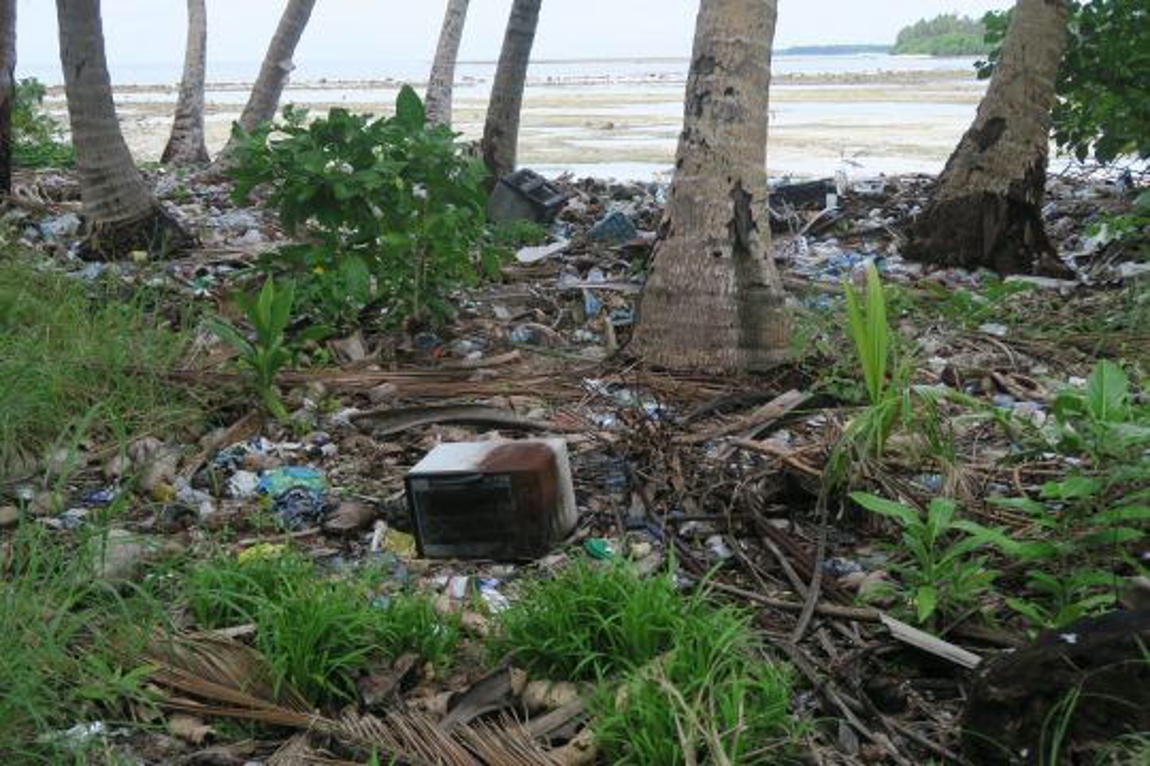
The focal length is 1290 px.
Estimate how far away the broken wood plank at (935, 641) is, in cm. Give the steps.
Endpoints: (879, 620), (980, 663)
True span ≈ 23.2 cm
Span in pixels = sqrt((980 - 879)^2 + (663 - 620)^2) = 110 px
Distance from the camera = focal length * true span / span in pixels = 1290 * 23.2 / 110 = 272.1 cm
